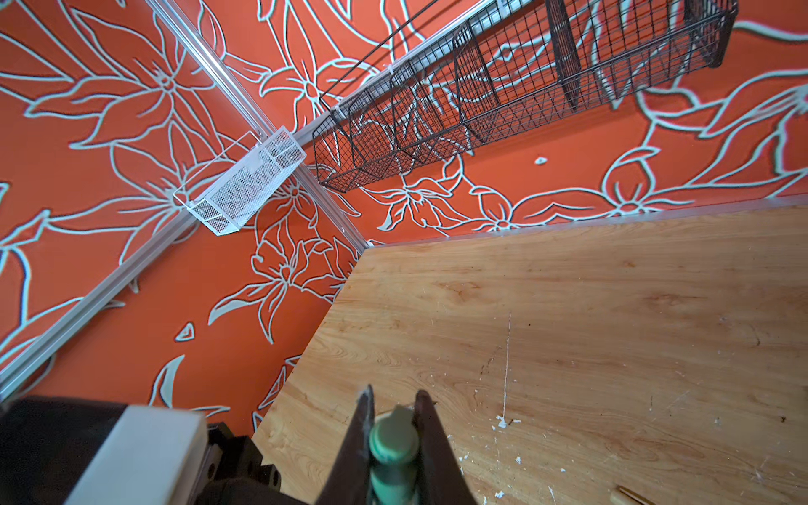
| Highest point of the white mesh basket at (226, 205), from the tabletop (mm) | 421 |
